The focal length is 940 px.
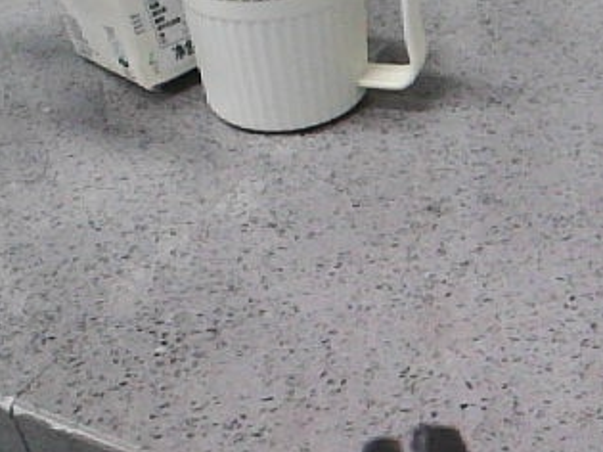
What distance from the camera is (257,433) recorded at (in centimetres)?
28.9

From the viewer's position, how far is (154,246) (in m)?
0.368

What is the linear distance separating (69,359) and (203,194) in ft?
0.314

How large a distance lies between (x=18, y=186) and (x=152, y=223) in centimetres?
6.8

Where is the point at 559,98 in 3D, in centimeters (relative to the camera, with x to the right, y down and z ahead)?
(11.8, -5.8, 42.2)

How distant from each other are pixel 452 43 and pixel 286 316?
20.7 centimetres

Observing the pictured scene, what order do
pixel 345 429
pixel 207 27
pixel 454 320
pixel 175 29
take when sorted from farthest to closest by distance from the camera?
pixel 175 29 > pixel 207 27 > pixel 454 320 > pixel 345 429

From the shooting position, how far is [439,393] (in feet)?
0.956

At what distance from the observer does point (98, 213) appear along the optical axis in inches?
15.32

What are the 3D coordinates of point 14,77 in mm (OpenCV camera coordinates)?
(-141, -73, 490)

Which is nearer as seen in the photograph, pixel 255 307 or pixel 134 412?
pixel 134 412

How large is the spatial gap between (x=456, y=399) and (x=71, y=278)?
0.153 meters

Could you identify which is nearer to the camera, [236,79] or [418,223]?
[418,223]

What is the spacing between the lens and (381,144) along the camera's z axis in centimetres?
40.7

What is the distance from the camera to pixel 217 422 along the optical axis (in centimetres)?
29.4

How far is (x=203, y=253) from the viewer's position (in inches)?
14.22

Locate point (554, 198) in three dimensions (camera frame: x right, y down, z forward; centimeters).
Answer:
(9.9, -1.1, 36.3)

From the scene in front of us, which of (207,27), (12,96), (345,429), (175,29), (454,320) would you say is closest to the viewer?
(345,429)

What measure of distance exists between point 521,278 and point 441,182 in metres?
0.066

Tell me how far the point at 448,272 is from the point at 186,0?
159 mm

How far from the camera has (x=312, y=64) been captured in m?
0.400

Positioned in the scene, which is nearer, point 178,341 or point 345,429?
point 345,429

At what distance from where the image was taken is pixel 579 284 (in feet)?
1.060
